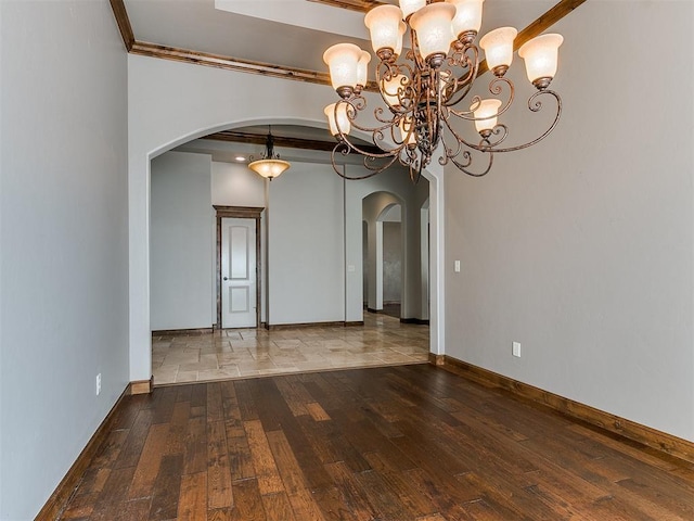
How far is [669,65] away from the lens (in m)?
2.42

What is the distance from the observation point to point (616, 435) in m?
2.67

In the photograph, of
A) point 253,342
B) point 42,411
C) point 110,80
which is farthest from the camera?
point 253,342

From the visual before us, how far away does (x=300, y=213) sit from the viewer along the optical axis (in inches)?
300

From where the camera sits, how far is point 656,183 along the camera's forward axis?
248 cm

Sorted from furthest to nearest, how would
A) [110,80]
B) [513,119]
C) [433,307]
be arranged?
[433,307]
[513,119]
[110,80]

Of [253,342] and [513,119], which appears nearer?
[513,119]

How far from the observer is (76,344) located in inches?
86.4

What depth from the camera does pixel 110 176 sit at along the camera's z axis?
298 centimetres

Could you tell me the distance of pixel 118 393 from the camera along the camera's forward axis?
3223 mm

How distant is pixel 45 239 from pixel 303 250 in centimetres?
590

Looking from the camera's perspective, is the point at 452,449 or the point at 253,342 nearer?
the point at 452,449

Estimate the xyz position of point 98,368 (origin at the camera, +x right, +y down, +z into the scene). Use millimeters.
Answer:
(-1597, 692, 2625)

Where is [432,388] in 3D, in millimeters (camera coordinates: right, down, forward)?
(785, 1175, 3771)

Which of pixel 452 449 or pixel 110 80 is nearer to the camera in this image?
pixel 452 449

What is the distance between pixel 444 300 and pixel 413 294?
11.8 feet

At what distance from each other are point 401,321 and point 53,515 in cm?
696

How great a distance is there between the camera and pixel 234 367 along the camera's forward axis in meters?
4.61

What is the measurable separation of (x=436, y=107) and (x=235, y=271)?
19.7 ft

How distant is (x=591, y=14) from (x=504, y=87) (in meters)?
0.95

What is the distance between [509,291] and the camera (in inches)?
146

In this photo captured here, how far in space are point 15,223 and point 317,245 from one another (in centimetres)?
628

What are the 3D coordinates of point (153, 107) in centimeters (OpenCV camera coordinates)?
(-178, -140, 377)
